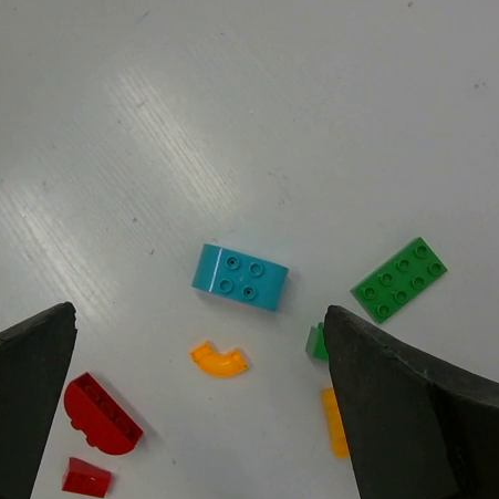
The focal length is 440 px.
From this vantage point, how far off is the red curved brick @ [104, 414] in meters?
~0.299m
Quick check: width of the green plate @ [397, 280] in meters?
~0.032m
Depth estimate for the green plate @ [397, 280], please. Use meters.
~0.314m
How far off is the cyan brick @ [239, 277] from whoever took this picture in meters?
~0.289m
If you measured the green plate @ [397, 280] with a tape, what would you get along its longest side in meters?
~0.065m
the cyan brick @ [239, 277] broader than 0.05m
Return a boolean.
False
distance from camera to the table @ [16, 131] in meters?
~0.341m
